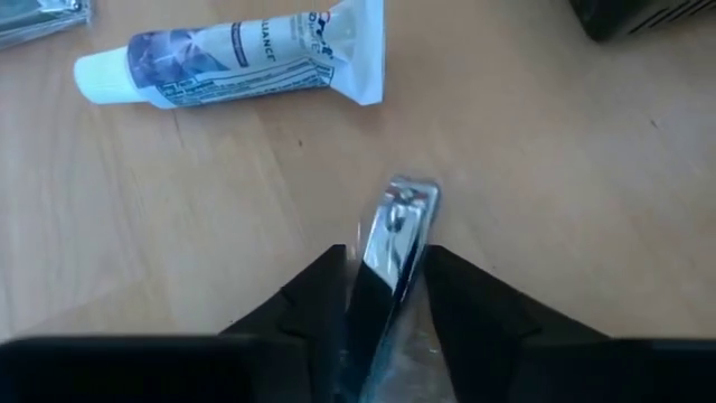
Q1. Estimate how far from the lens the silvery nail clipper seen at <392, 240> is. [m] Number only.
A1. 0.105

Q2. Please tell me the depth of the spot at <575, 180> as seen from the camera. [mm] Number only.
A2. 112

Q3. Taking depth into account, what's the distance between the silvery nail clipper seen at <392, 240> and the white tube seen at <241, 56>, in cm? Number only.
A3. 6.9

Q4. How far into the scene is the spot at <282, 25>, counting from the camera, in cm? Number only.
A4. 10.2

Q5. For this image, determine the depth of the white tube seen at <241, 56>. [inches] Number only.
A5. 4.1

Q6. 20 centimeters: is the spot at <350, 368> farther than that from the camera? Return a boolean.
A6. False

